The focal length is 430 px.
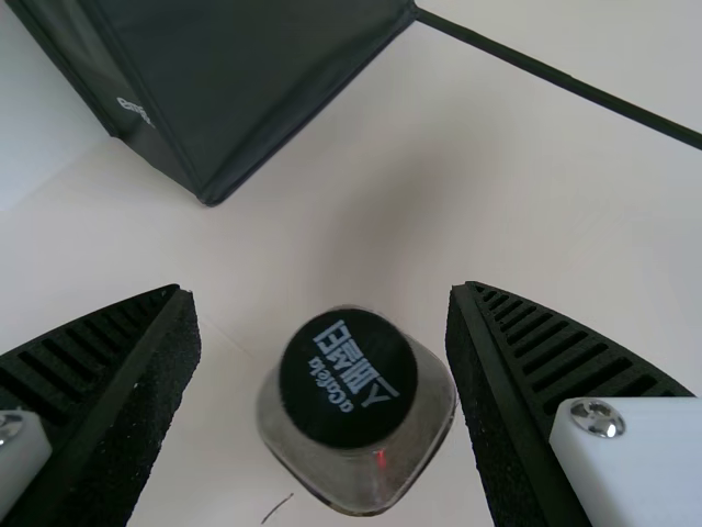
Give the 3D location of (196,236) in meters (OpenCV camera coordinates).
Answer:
(-0.118, -0.015, 0.326)

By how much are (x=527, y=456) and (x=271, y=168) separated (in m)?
0.315

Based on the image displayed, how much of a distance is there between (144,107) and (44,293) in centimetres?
16.0

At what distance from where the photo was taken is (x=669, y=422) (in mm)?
65

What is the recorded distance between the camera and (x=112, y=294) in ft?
1.009

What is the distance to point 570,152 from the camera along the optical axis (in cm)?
34.5

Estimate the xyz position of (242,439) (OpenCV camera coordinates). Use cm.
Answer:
(-6.7, 11.3, 26.3)

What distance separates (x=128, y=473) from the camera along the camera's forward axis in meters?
0.080

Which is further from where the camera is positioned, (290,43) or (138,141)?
(138,141)

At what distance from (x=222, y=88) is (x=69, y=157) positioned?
0.172 m

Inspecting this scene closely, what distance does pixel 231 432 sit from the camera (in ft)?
0.868

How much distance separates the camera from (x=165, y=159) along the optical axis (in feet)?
1.051

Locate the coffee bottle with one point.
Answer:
(362, 439)

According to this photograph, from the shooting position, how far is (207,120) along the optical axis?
0.962 feet

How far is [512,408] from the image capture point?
0.255 feet

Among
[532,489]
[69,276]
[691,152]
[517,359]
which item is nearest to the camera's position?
[532,489]

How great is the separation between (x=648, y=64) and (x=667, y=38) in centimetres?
4.2

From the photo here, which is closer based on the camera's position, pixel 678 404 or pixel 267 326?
pixel 678 404
